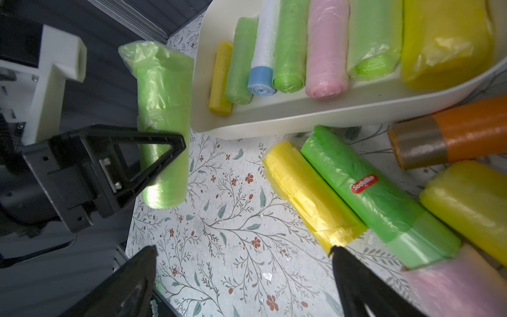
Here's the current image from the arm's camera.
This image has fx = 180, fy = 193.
Using screen coordinates where y increases downward, is the dy needed to move a cursor from the light green roll at (289,71) to the yellow roll at (335,226) negative or positive?
Positive
If this image loads line by line from the bottom up, which of the pink roll at (328,13) or the yellow roll at (335,226) appears on screen first?
The yellow roll
